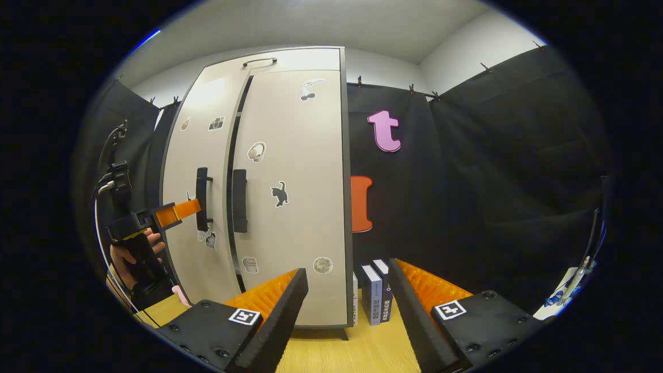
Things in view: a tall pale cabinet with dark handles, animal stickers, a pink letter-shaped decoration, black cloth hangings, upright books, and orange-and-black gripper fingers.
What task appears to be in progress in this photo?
A gripper with an orange finger appears to be opening or closing a cabinet door by its handle.
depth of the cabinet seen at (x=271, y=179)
Around 0.387 m.
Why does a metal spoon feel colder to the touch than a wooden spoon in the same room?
Metal conducts heat away from the hand more quickly than wood does.
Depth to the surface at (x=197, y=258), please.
Around 0.358 m.
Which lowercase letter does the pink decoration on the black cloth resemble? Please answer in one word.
T
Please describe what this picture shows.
The picture shows a wide-angle view of a tall, pale cabinet decorated with stickers, with an orange-fingered gripper at one of its handles, black cloth hanging around it, and a few upright books beside it.
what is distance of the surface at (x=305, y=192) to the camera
Around 0.387 m.
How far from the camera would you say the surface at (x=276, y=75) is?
Around 0.422 m.
